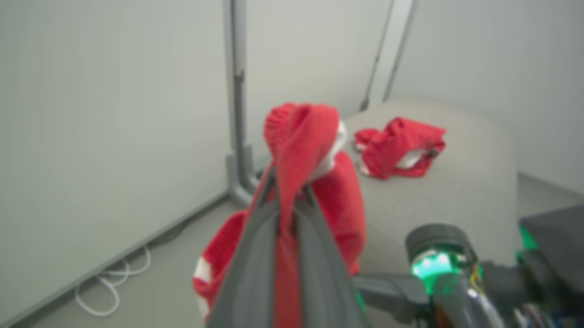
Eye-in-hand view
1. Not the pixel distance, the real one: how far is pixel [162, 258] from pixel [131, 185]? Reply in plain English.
roughly 275mm
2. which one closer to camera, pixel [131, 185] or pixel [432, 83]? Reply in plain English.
The nearer one is pixel [131, 185].
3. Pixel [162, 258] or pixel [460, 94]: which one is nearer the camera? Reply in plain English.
Pretty sure it's pixel [162, 258].
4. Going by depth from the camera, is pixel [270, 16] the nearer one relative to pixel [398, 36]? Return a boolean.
true
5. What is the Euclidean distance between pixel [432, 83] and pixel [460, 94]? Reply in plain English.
approx 149mm
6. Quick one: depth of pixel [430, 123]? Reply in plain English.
Pixel [430, 123] sits about 791mm away.
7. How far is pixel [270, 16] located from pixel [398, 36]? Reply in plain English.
~940mm
